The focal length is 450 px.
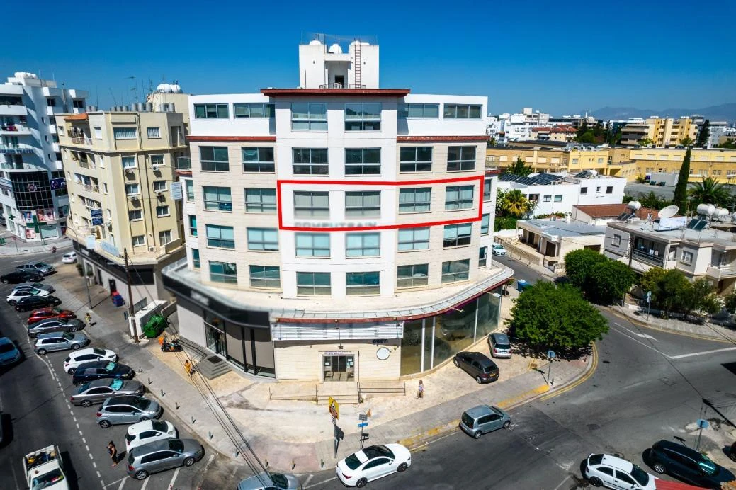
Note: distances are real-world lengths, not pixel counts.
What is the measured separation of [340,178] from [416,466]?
1884cm

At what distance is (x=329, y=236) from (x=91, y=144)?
33.0 m

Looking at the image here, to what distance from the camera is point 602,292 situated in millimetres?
47969

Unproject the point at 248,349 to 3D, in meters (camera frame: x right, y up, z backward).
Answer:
(-8.92, -7.78, -33.78)

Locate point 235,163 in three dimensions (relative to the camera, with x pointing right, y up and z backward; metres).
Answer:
(-9.57, 5.86, -32.75)

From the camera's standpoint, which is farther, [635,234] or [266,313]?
[635,234]

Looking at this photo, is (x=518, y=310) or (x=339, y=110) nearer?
(x=339, y=110)

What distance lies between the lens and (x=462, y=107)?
33656 mm

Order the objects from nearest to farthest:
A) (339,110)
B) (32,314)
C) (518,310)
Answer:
(339,110)
(518,310)
(32,314)

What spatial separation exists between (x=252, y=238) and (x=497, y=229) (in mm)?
51488

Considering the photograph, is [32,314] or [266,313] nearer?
[266,313]

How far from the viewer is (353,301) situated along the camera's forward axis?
111ft

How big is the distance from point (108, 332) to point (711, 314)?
193 ft

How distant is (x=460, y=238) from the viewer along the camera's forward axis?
118 ft

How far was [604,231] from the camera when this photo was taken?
62.9 metres

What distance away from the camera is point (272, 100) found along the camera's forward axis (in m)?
31.4

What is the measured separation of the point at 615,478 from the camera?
2323 cm

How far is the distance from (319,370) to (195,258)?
14.7 metres

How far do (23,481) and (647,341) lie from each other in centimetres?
4686

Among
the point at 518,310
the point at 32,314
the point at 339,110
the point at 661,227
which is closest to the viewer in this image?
the point at 339,110

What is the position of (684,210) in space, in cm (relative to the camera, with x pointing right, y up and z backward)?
(5550, 602, -7950)

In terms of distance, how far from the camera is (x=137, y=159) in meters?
47.8

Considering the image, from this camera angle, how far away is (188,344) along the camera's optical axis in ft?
129
